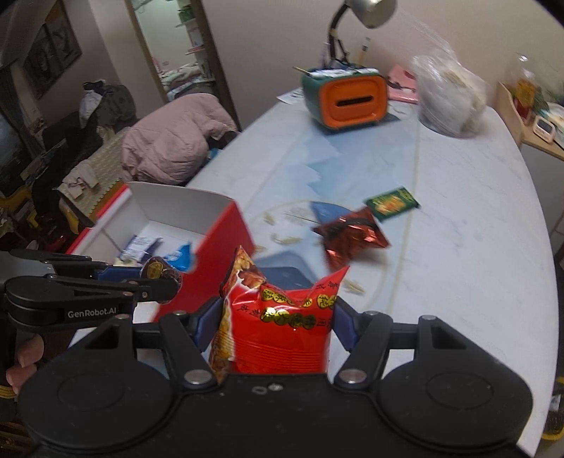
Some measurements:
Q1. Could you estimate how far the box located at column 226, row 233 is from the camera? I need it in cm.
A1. Approximately 33.2cm.

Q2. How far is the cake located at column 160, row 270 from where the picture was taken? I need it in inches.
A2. Approximately 8.4in.

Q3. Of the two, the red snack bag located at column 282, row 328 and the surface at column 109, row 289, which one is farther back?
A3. The surface at column 109, row 289.

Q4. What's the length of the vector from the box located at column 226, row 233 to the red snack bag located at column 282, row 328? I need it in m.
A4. Approximately 0.232m.

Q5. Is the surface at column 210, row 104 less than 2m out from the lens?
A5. Yep.

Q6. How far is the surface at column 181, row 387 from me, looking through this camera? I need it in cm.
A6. Approximately 5.2cm.

